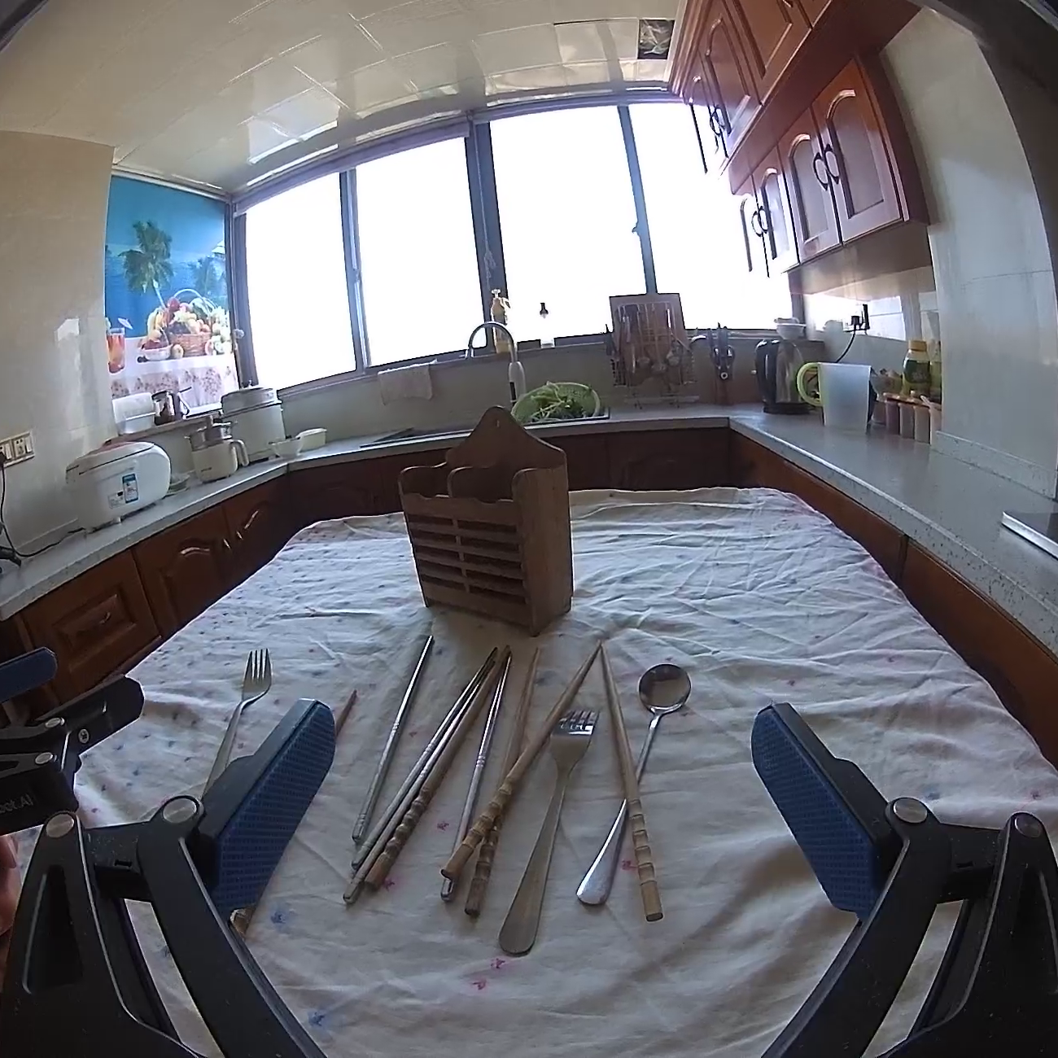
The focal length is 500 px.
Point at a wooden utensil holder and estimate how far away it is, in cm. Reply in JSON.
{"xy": [487, 516], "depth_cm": 40.6}
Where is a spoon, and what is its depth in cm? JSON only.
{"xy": [662, 688], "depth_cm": 31.4}
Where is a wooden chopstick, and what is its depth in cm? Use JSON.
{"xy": [649, 890], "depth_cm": 17.7}
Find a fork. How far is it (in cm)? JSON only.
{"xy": [572, 736], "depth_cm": 28.5}
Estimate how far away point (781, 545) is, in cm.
53.1
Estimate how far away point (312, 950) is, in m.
0.158
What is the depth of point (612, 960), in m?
0.154
